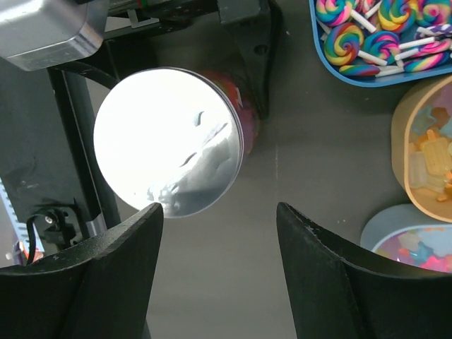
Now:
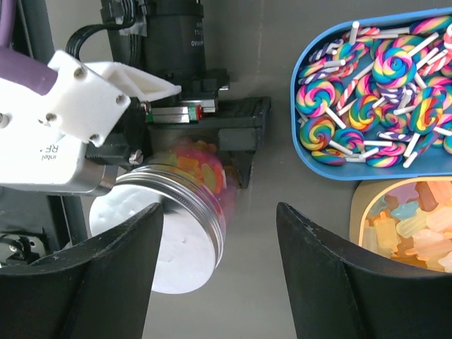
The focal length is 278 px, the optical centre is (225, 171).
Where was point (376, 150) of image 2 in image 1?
[416, 49]
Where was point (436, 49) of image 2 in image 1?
out of view
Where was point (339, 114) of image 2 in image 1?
[367, 16]
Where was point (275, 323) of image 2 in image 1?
hidden
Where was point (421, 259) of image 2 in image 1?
out of view
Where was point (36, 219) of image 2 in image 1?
[67, 189]
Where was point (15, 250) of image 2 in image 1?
[51, 222]
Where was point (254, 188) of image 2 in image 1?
[280, 126]
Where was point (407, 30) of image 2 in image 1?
out of view
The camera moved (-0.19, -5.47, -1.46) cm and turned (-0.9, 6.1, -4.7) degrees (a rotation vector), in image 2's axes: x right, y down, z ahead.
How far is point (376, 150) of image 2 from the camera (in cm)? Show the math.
Same point in image 1: (416, 49)
Lens distortion: small
With the camera's turn undone = (416, 49) rotated by (0.9, -6.1, 4.7) degrees = (385, 66)
Disparity in y = 66 - 150 = -84 px
Pixels from centre = 66 - 171 = -105 px
Depth = (focal length * move down - pixels from centre * move ahead) / disparity = (278 * (-5.47) - (-105) * (-1.46)) / (-84) = (-1520.66 - 153.3) / (-84) = -1673.96 / (-84) = 19.9 cm
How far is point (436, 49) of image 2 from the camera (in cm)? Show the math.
Same point in image 1: out of view, so can't triangulate
Estimated depth ~ 17.3 cm
